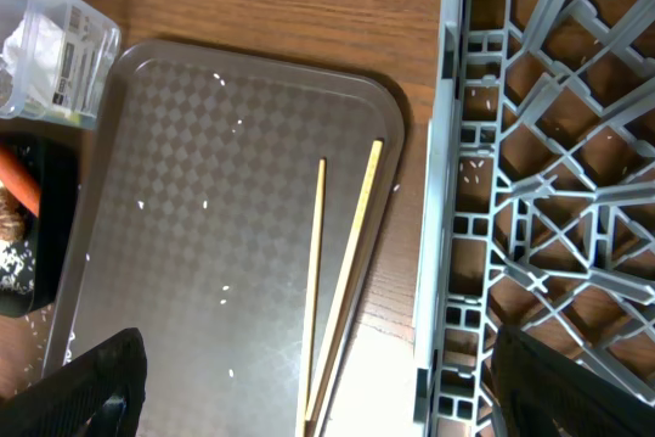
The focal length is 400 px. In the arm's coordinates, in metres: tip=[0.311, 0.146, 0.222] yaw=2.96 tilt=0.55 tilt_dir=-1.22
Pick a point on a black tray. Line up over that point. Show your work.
Black tray: pixel (49, 158)
Where the gripper would land: (408, 272)
Gap right in the picture ≈ -0.352 m
Gap up in the picture ≈ 0.103 m
Picture right, in the arm's axes = (cos(yaw), sin(yaw)) = (cos(2.96), sin(2.96)) = (-0.984, 0.181)
Picture up, in the arm's axes = (-sin(yaw), cos(yaw)) = (-0.181, -0.984)
Move = gap right × picture right + gap up × picture up = -0.352 × (-0.984, 0.181) + 0.103 × (-0.181, -0.984) = (0.328, -0.165) m
New position = tip + move = (0.311, 0.146) + (0.328, -0.165) = (0.639, -0.019) m
Distance to move = √(0.328² + (-0.165)²) = 0.367 m
Lined up before the move (within 0.02 m)? 0.367 ≥ 0.02, so no
